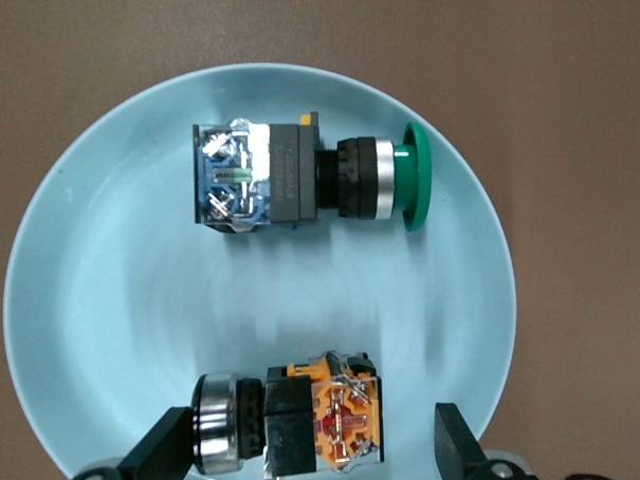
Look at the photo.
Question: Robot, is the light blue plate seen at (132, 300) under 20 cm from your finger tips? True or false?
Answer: true

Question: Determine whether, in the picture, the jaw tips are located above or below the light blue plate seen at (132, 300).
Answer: below

